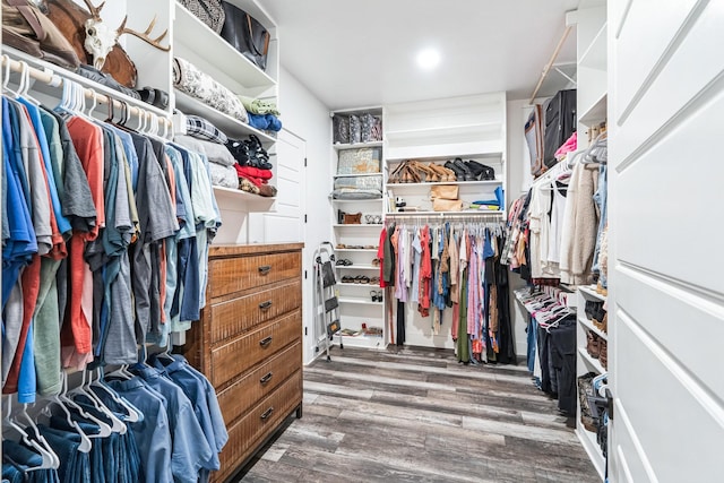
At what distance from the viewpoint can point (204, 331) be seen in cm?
154

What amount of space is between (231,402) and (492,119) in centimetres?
369

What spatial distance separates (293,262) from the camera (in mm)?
2248

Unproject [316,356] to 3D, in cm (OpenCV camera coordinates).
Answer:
(-49, 123, 370)

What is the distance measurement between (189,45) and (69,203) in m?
1.44

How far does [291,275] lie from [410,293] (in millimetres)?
1941

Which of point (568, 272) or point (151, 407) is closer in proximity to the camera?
point (151, 407)

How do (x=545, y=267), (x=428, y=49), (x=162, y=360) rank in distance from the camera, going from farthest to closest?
(x=428, y=49) → (x=545, y=267) → (x=162, y=360)

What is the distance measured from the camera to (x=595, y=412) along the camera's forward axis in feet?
3.30

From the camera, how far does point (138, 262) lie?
3.89 ft

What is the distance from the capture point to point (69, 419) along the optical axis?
113 centimetres

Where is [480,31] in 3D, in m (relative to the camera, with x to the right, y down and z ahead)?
(0.85, -1.51, 2.48)

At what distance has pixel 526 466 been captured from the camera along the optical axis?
193cm

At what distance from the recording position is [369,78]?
3256mm

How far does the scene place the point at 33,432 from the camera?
109 centimetres

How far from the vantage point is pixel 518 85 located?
3.43 metres

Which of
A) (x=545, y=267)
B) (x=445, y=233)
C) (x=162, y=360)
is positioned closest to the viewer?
(x=162, y=360)

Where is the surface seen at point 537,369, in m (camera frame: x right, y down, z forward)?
(1.53, 1.11, 3.02)

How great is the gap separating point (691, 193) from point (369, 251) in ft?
12.3

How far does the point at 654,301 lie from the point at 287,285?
1.88m

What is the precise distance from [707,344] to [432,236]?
131 inches

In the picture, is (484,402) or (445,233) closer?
(484,402)

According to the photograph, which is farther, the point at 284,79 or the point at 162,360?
the point at 284,79
